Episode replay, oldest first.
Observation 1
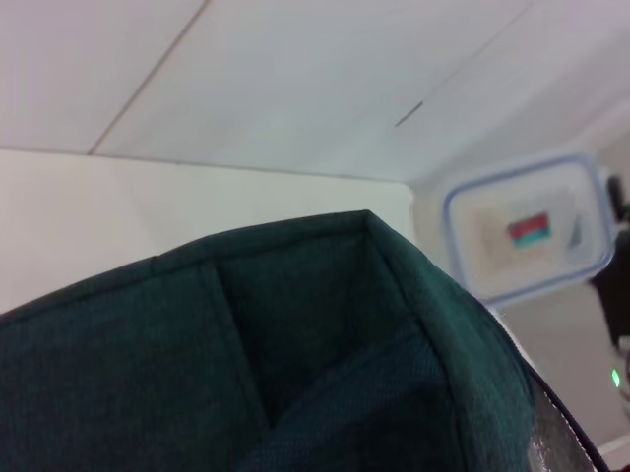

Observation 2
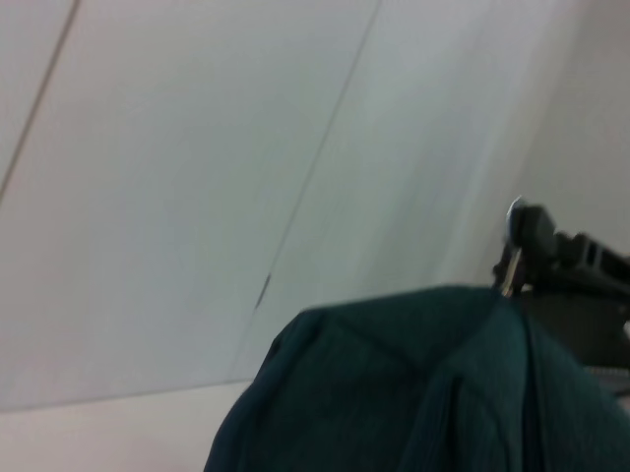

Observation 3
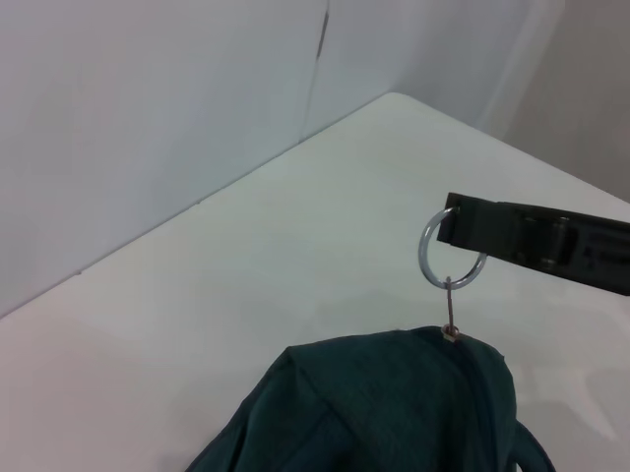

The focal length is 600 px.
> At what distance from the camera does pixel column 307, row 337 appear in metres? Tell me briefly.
0.448 metres or so.
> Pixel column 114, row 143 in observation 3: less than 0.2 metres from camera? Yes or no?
No
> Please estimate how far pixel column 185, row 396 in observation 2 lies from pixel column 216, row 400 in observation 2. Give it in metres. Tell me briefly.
Around 0.039 metres.
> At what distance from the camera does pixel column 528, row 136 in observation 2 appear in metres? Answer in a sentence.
The depth is 1.411 metres.
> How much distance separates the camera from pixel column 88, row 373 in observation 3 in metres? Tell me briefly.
0.391 metres.
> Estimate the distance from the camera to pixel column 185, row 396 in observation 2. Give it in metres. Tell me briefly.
Estimated at 0.614 metres.
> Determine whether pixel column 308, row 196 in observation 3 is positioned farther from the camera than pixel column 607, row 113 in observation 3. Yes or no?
No
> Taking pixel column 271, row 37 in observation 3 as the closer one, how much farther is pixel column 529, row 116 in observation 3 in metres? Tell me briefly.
Around 0.813 metres, I think.
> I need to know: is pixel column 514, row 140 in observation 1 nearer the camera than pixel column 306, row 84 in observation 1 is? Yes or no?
No
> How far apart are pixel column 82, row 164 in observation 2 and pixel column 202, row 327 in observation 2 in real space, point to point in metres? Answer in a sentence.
I get 0.250 metres.
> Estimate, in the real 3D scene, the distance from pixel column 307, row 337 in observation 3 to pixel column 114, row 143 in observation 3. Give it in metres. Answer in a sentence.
It comes to 0.195 metres.
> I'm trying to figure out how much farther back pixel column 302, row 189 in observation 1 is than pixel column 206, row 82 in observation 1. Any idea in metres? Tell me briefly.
Approximately 0.217 metres.
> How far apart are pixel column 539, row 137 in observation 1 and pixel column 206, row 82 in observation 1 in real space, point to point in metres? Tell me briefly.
About 0.741 metres apart.
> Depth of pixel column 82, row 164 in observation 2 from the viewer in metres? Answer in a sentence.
I'd estimate 0.440 metres.
